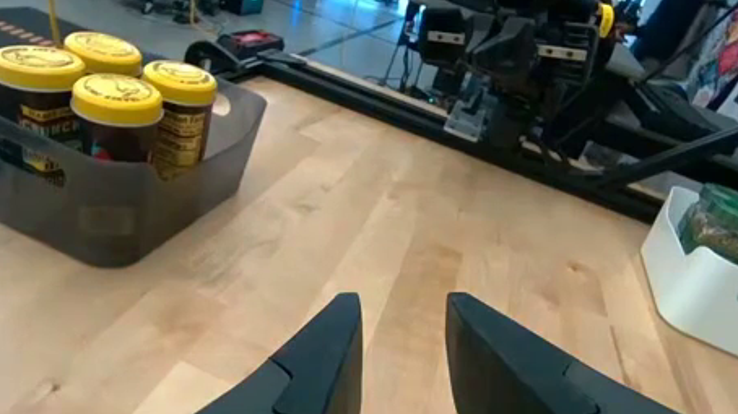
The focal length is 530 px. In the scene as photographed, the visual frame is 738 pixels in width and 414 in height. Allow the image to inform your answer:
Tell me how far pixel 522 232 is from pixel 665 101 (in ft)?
2.325

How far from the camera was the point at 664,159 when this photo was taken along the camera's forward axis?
0.705m

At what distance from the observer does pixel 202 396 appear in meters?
0.267

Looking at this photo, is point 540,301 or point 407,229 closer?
point 540,301

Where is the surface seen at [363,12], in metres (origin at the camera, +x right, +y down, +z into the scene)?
(-0.065, -1.992, 5.488)

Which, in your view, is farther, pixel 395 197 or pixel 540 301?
pixel 395 197

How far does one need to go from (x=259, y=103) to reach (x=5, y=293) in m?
0.240

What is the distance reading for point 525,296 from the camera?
461 mm

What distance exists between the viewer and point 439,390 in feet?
1.070

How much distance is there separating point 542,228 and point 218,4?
5.073 meters

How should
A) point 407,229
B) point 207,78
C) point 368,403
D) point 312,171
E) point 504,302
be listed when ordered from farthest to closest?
point 312,171 > point 407,229 > point 504,302 > point 207,78 > point 368,403

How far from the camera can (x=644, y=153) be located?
3.214ft

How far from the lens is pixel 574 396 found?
0.207 feet

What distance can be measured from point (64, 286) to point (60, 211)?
0.046 meters

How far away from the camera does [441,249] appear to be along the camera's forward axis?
0.489 meters

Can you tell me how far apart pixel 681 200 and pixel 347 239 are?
0.396m

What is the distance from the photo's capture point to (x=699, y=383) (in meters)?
0.422

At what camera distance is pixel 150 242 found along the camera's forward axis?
0.351m

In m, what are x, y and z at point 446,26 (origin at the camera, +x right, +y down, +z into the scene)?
(0.084, -0.197, 0.588)

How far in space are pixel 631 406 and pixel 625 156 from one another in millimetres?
1035

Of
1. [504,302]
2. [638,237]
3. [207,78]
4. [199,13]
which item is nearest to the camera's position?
[207,78]

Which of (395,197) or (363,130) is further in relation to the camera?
(363,130)

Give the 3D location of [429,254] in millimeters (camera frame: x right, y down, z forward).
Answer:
(54, 43, 473)
